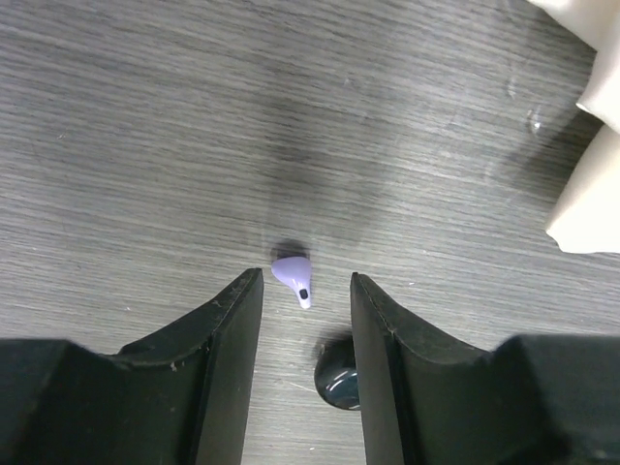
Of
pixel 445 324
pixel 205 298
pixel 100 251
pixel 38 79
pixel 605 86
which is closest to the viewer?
pixel 605 86

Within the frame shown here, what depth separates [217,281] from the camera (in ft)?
0.557

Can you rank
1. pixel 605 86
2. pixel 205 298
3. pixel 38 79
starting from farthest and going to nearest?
1. pixel 205 298
2. pixel 38 79
3. pixel 605 86

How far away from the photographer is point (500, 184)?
14.6cm

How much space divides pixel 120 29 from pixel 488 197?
0.139m

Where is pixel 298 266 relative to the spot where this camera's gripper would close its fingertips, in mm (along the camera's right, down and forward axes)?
(-2, -3, 8)

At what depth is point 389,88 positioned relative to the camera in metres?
0.122

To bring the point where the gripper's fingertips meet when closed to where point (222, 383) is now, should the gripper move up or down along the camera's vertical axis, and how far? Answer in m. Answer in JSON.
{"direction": "down", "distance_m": 0.018}

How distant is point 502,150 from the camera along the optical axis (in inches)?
5.40

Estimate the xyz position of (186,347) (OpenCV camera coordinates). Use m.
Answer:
(-0.024, 0.022, 0.073)

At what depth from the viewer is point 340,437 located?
0.270 m

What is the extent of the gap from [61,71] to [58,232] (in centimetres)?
6.5

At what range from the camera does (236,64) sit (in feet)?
0.377

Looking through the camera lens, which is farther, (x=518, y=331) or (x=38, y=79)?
(x=518, y=331)

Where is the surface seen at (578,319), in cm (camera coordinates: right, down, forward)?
(14.4, 4.5, 20.1)

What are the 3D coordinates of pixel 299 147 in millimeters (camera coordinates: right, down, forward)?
(-4, -30, 133)

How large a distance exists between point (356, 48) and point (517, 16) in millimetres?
48

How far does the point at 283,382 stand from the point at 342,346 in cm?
5.0

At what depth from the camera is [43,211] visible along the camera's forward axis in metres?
0.143

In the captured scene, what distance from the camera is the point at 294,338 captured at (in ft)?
0.647

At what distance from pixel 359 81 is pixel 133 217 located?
9.8 cm

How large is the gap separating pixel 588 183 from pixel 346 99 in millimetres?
84

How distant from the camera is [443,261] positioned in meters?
0.169

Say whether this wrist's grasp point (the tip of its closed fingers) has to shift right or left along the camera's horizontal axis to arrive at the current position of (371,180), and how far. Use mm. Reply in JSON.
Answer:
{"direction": "right", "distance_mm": 25}

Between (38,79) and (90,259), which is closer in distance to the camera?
(38,79)

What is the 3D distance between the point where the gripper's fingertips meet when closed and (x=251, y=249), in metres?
0.027
